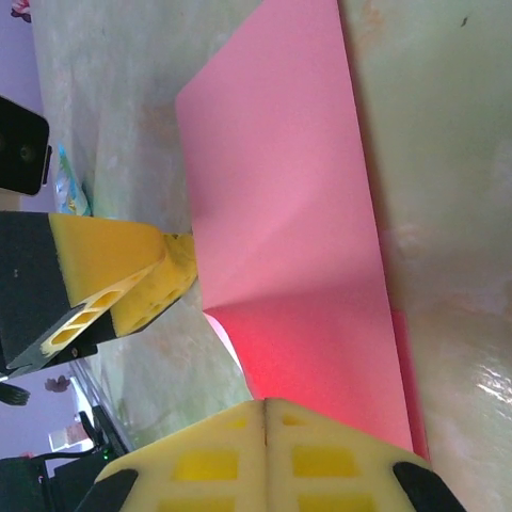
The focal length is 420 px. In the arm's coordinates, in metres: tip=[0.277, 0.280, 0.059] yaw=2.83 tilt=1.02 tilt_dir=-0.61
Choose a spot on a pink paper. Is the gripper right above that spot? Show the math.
Pink paper: pixel (288, 244)
Going straight down, the gripper lands at: (389, 371)
Error right in the picture ≈ -0.040 m
Error up in the picture ≈ 0.031 m
Picture right, in the arm's axes = (cos(yaw), sin(yaw)) = (cos(2.83), sin(2.83)) = (-0.952, 0.307)
Picture up, in the arm's axes = (-sin(yaw), cos(yaw)) = (-0.307, -0.952)
Move = error right · picture right + error up · picture up = -0.040 · (-0.952, 0.307) + 0.031 · (-0.307, -0.952) = (0.029, -0.042) m
Target = tip + move = (0.277, 0.280) + (0.029, -0.042) = (0.306, 0.238) m
Length of the move = √(0.029² + (-0.042)²) = 0.051 m
Lined up (within 0.02 m)? 0.051 ≥ 0.02, so no
